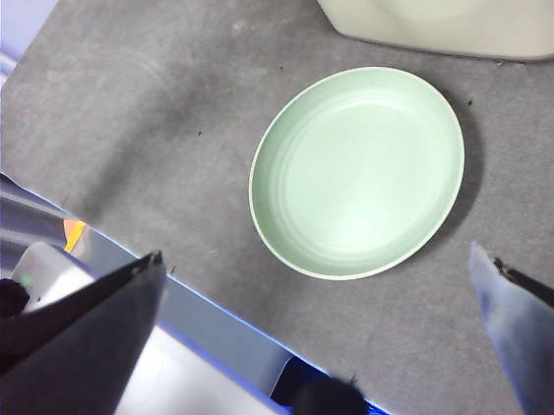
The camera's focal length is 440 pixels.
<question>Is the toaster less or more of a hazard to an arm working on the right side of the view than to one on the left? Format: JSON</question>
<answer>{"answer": "more"}</answer>
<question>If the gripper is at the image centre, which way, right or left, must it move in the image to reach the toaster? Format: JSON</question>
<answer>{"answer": "right"}</answer>
